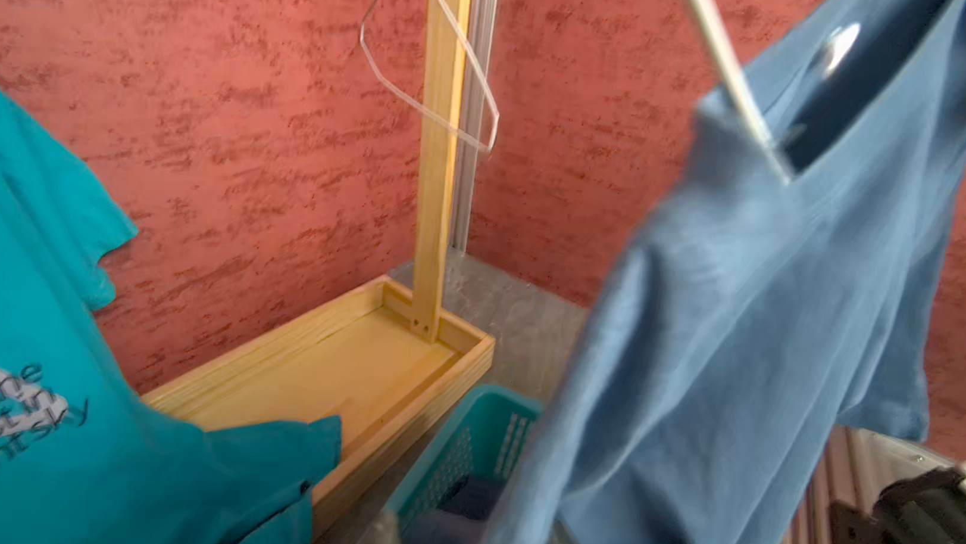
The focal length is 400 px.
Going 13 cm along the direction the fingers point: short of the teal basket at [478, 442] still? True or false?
true
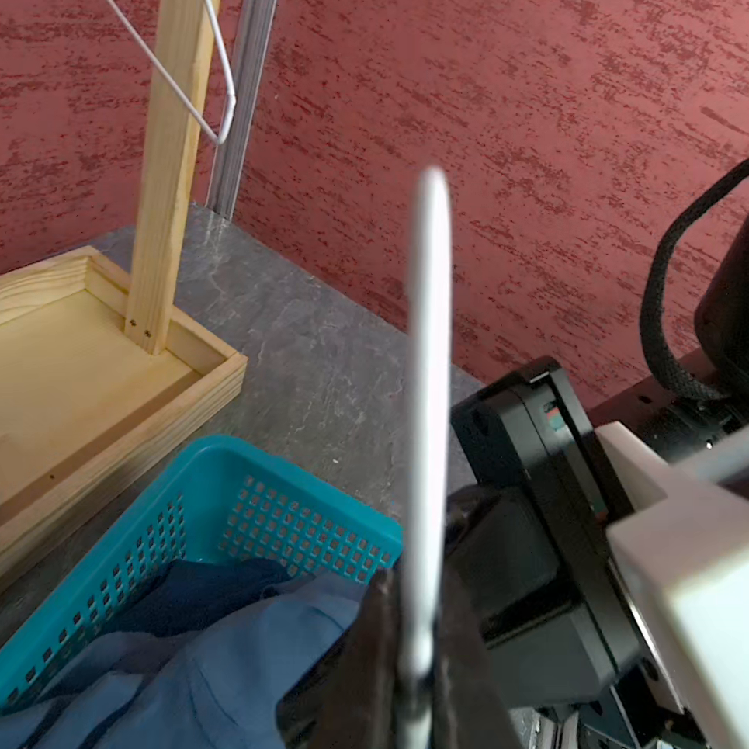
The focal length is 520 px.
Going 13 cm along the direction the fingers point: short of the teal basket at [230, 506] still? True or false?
true
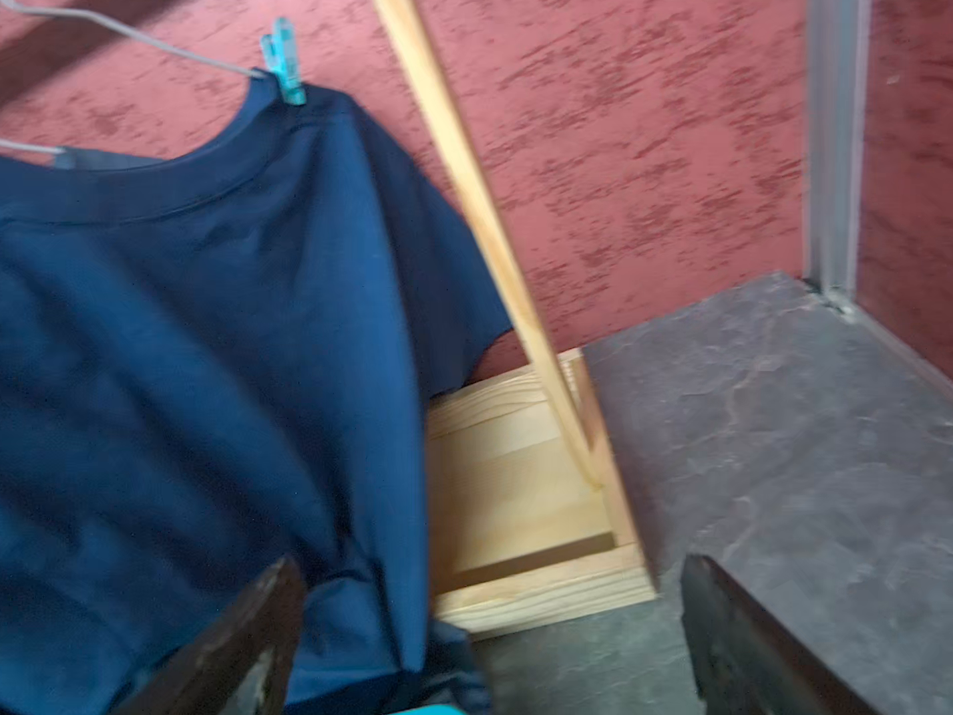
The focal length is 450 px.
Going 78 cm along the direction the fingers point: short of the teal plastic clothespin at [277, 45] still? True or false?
false
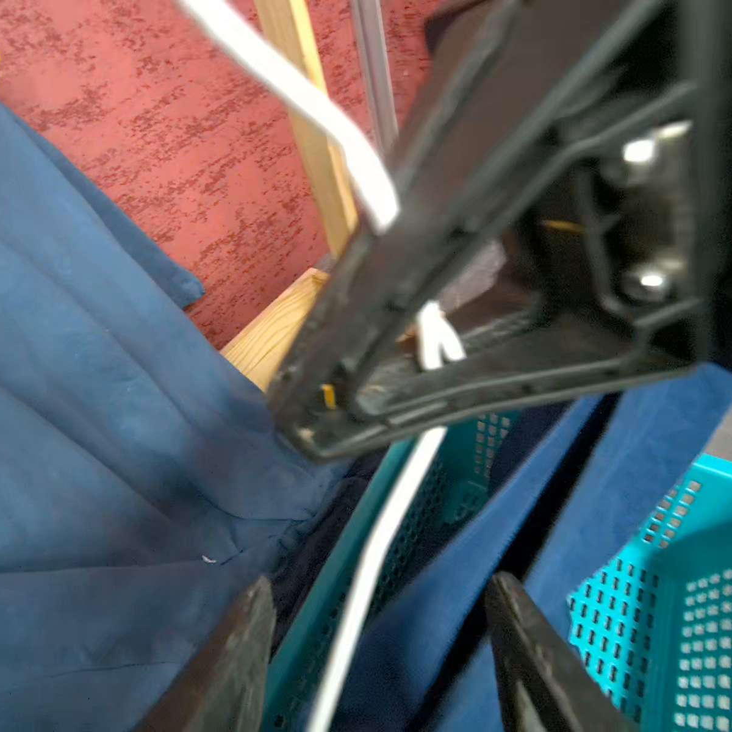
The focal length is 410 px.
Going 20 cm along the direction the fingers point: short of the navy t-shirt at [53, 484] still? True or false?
false
